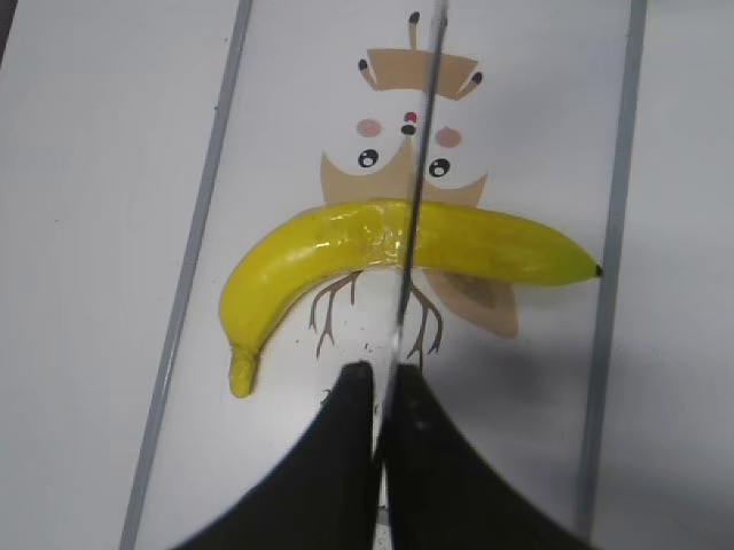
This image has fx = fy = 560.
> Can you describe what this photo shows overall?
A yellow banana lies on a white surface printed with a cartoon deer, which appears upside down. Grey strips run along the left and right of the surface. A thin grey piece reaches up the middle from a dark, blurry shape at the bottom edge.
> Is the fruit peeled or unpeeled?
Unpeeled
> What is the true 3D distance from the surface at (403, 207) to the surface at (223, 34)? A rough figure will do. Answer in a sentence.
The surface at (403, 207) and the surface at (223, 34) sit about 0.15 m from each other.
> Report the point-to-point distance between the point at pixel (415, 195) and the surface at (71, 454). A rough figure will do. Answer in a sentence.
The vector from the point at pixel (415, 195) to the surface at (71, 454) has a length of 0.22 m.
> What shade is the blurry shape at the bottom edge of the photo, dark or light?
It is dark.
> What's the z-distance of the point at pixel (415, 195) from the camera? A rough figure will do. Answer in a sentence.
In camera coordinates, the point at pixel (415, 195) has a depth of 0.26 m.
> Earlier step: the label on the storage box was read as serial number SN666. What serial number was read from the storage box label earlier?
SN666
